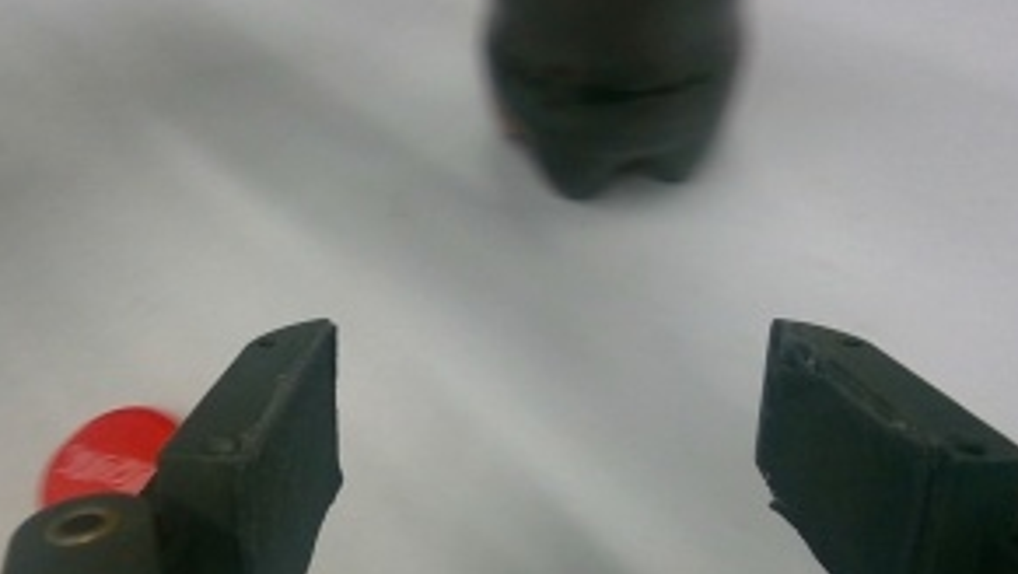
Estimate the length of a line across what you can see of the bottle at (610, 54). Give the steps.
True span ≈ 5.3 cm
Edge pixels: (488, 54), (736, 54)
Apparent span = 736 - 488 = 248 px
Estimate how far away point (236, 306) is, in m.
0.18
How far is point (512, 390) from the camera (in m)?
0.16
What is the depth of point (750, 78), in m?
0.21
